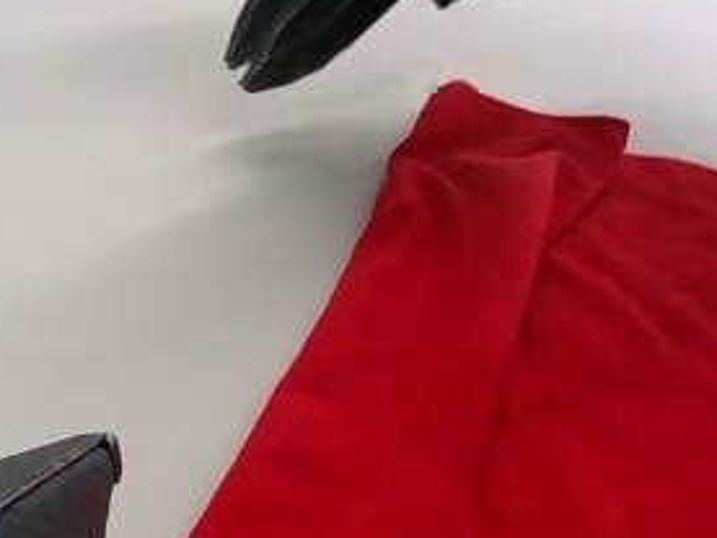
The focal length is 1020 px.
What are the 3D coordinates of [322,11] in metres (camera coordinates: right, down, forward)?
(-0.013, -0.093, 0.383)

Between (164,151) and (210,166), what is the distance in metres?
0.020

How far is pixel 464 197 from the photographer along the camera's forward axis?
377 millimetres

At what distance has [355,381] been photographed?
290mm

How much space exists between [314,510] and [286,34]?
205mm

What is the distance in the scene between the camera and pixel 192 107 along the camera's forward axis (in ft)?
1.388

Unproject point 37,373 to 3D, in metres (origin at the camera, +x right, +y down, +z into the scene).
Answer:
(-0.090, 0.030, 0.284)

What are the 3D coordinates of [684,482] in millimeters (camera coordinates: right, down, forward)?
(88, 58, 271)

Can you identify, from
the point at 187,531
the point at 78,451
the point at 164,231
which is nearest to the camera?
the point at 78,451

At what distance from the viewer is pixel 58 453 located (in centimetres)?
9.0

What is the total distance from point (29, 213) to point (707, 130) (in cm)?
28.4

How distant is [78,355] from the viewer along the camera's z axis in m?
0.292

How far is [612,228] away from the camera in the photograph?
37.0cm

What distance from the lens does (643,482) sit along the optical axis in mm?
270

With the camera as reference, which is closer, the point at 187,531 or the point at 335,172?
the point at 187,531

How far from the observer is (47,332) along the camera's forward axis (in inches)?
11.82

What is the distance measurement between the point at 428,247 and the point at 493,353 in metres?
0.058

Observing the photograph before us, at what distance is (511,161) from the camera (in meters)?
0.398

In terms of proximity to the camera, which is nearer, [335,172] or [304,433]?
[304,433]

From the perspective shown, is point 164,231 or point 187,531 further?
point 164,231

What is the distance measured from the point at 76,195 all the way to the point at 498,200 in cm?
15.0

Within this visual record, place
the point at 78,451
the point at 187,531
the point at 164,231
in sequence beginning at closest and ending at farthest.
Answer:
the point at 78,451
the point at 187,531
the point at 164,231

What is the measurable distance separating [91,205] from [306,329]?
98 millimetres
